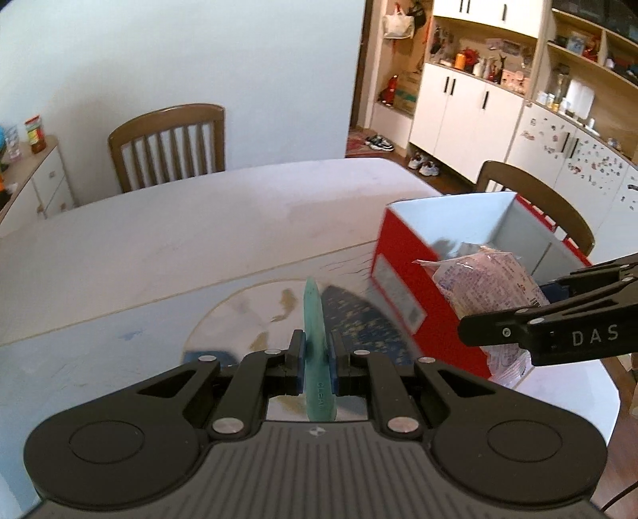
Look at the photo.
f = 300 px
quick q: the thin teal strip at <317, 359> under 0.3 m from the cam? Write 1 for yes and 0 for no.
1

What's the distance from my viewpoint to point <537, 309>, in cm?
11.0 cm

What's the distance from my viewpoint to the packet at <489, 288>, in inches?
6.0 in

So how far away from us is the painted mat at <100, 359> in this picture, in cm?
26.0 cm

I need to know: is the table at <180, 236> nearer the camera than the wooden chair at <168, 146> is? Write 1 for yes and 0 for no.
1

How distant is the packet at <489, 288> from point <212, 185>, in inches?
20.1 in

